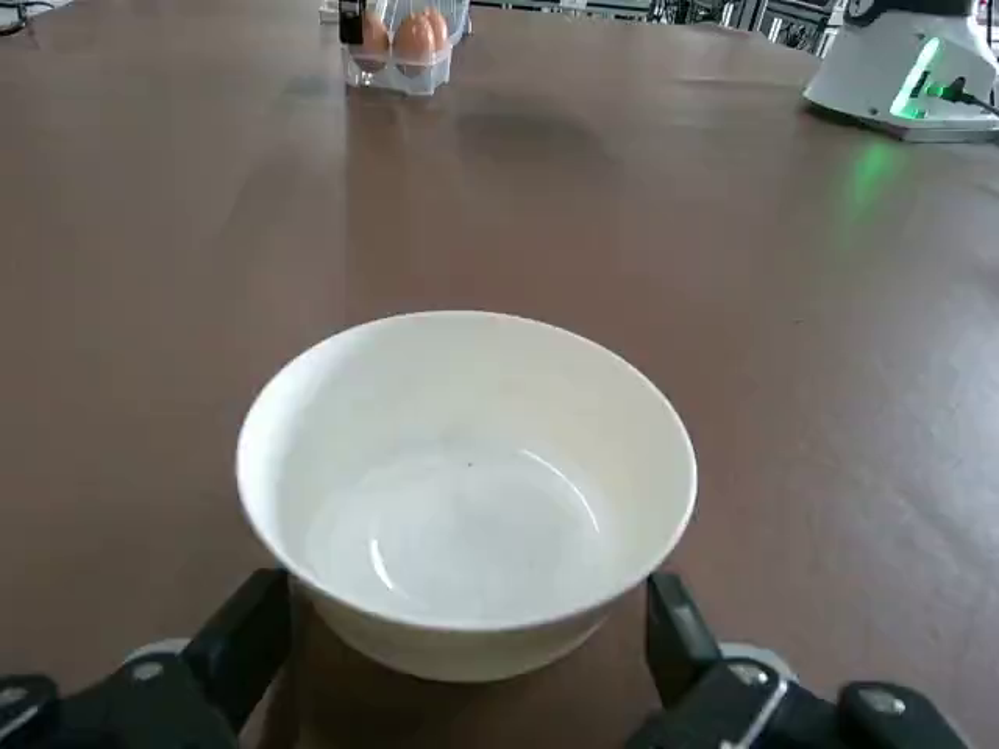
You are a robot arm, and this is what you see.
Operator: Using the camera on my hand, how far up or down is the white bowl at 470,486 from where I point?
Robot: 1.0 cm up.
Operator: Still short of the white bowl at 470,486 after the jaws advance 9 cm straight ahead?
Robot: Nope.
